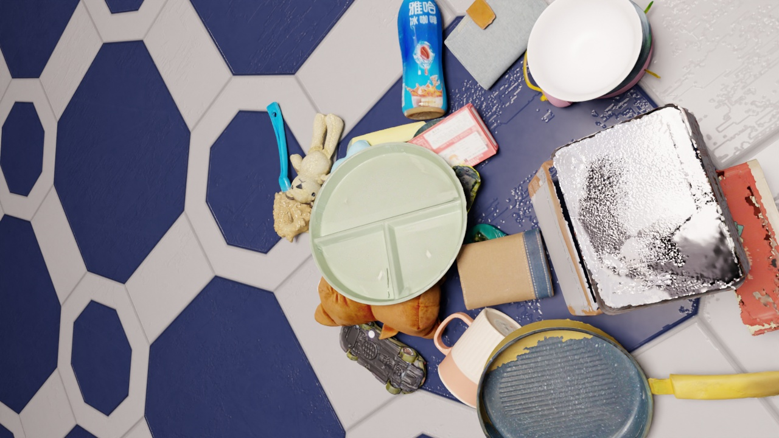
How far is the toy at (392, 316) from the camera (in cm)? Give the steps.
Edges: (315, 308), (439, 311)
Physical size ≈ 18.1 cm
Size in pixels = sqrt((439 - 315)^2 + (311 - 308)^2) = 124 px
Focal length ≈ 560 px
Distance = focal length * physical size / size in pixels = 560 * 18.1 / 124 = 81.7 cm
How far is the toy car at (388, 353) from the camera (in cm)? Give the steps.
Edges: (344, 326), (418, 388)
Physical size ≈ 14.9 cm
Size in pixels = sqrt((418 - 344)^2 + (388 - 326)^2) = 97 px
Distance = focal length * physical size / size in pixels = 560 * 14.9 / 97 = 86.0 cm
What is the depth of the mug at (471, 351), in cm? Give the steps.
Edges: (500, 311), (453, 396)
Physical size ≈ 12.9 cm
Size in pixels = sqrt((500 - 453)^2 + (396 - 311)^2) = 97 px
Distance = focal length * physical size / size in pixels = 560 * 12.9 / 97 = 74.5 cm
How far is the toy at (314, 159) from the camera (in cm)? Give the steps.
Edges: (337, 115), (290, 198)
Physical size ≈ 15.5 cm
Size in pixels = sqrt((337 - 290)^2 + (198 - 115)^2) = 95 px
Distance = focal length * physical size / size in pixels = 560 * 15.5 / 95 = 91.4 cm
